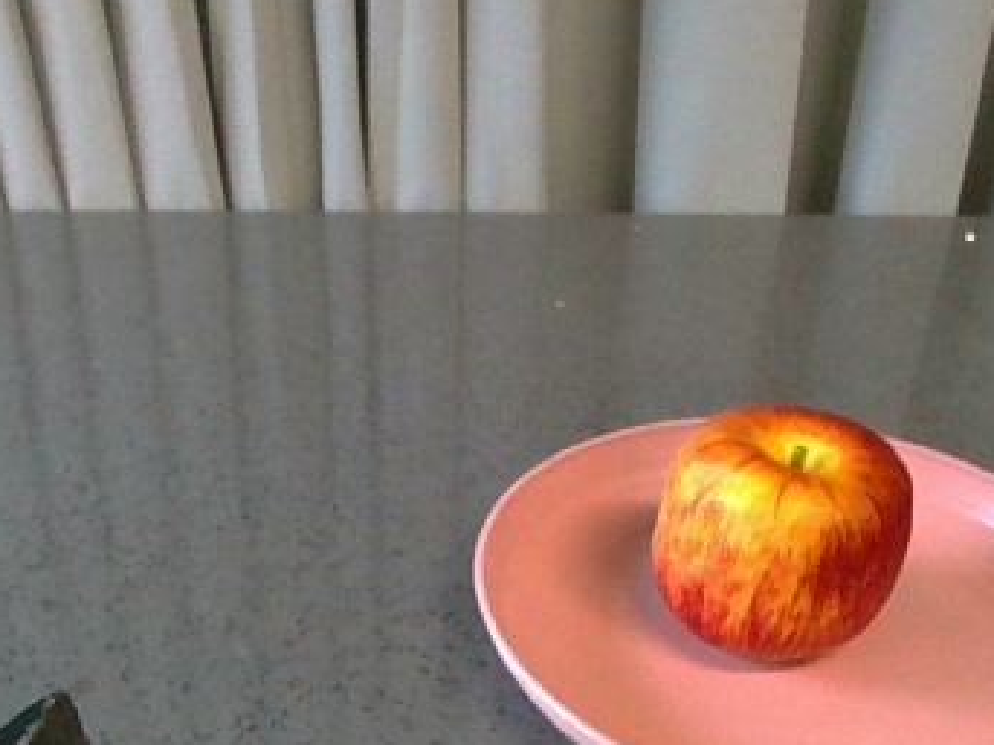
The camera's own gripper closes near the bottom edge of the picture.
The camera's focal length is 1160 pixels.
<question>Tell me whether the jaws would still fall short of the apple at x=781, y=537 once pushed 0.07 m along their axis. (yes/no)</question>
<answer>yes</answer>
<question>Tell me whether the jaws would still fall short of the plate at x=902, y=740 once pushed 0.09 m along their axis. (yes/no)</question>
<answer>yes</answer>
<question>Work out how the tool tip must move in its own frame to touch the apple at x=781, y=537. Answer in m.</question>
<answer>It's 0.078 m to the right, 0.098 m down and 0.174 m forward in the gripper's frame.</answer>
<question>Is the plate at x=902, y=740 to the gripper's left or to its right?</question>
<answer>The answer is right.</answer>
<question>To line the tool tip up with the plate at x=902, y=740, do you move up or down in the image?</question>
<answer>I'd say down.</answer>
